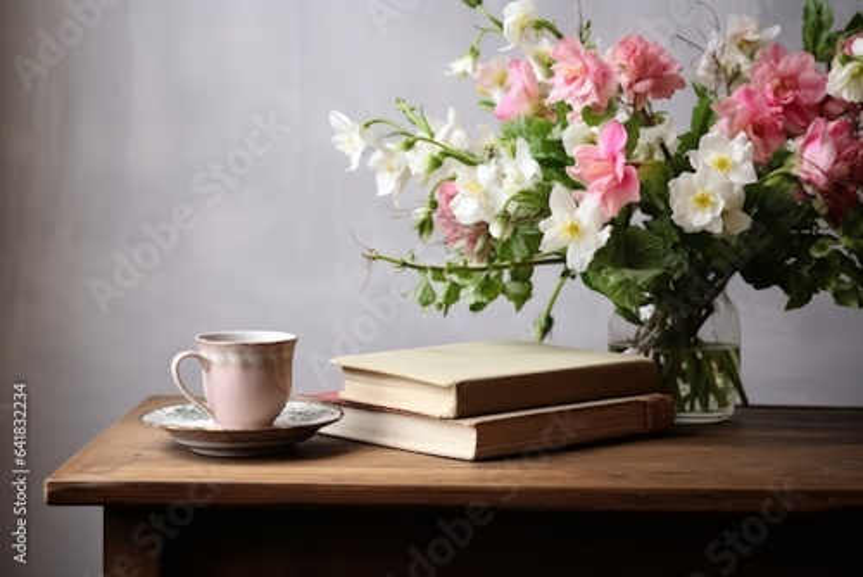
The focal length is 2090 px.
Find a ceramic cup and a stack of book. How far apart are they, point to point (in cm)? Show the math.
Ceramic cup: pixel (242, 375), depth ≈ 148.5 cm
Stack of book: pixel (497, 399), depth ≈ 149.6 cm
Offset across the image ≈ 18.3 cm
Depth offset = 149.6 − 148.5 = 1.1 cm
Total distance = √(offset across the image² + depth offset²) = √(18.3² + 1.1²) = 18.3 cm
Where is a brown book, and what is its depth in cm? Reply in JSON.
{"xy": [503, 427], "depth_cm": 147.6}
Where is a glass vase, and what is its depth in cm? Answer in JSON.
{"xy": [689, 355], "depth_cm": 162.9}
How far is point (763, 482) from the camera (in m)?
1.404
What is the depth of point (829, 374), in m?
2.024
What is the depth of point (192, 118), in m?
1.979
